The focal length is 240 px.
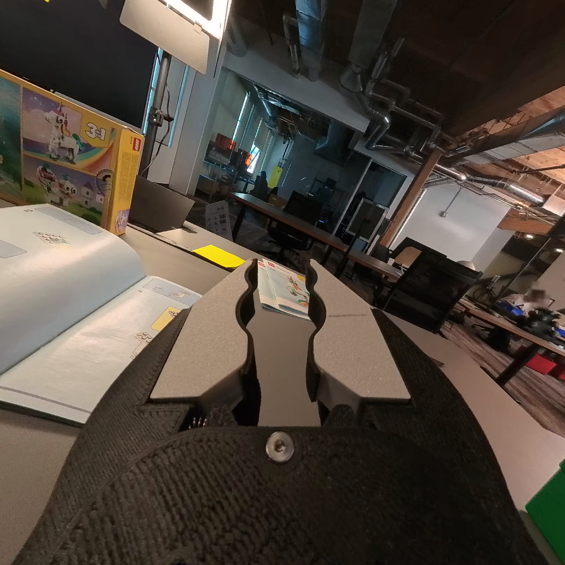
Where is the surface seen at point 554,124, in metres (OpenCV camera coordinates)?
(2.814, -1.641, 2.455)

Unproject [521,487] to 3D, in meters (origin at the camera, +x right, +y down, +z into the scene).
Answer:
(0.233, 0.199, 0.231)

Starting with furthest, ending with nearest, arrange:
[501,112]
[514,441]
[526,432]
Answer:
1. [501,112]
2. [526,432]
3. [514,441]

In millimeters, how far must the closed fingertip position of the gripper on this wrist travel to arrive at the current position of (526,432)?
446

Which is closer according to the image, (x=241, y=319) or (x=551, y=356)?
(x=241, y=319)

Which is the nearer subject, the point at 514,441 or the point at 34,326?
the point at 34,326

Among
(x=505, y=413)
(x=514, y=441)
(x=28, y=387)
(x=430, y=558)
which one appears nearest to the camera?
(x=430, y=558)

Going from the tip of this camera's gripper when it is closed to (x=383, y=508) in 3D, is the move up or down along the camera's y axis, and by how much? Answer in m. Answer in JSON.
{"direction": "down", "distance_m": 0.054}

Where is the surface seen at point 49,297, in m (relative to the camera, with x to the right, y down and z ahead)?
(-0.168, 0.011, 0.171)

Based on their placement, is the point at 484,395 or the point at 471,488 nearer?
the point at 471,488

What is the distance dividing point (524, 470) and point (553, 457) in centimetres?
10.1

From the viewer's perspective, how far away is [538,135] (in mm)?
2665

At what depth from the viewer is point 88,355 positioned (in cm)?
16.4

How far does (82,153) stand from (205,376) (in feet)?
1.163

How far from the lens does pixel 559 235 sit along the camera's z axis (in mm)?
2245

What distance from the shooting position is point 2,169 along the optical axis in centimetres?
28.8

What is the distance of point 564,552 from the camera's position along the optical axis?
6.89 inches

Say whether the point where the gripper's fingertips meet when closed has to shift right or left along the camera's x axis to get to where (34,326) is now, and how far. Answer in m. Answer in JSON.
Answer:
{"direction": "left", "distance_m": 0.165}

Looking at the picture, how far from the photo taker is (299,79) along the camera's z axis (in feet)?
13.849

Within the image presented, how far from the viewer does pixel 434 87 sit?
3583 mm

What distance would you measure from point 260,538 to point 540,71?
13.638 ft

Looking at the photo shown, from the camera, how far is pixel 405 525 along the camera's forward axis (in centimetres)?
4.0

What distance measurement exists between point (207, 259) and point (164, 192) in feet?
0.721

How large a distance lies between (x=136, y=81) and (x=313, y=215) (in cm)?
210.6

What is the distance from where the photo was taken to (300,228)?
216.4cm

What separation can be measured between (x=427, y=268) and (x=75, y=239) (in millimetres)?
2006

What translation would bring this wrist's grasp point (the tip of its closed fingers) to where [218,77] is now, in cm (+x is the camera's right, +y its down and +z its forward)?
(-115.0, -366.9, 410.6)
